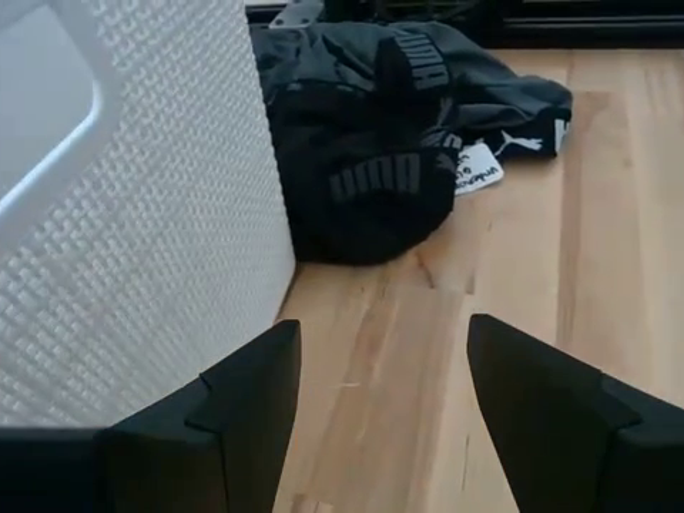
(1) From this vantage point, how far off is the surface at 669,141 (cm)?
Solution: 31.9cm
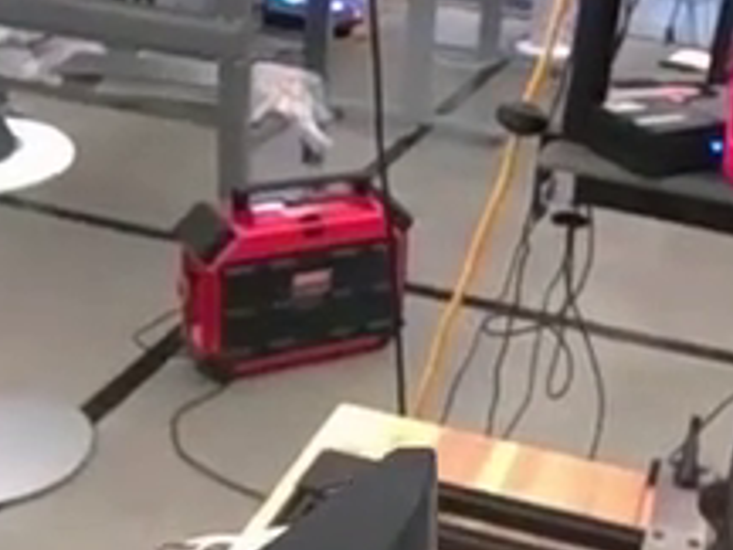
(2) From this vantage point, how far off is the surface at 358,500 (cm)?
Solution: 8.7cm
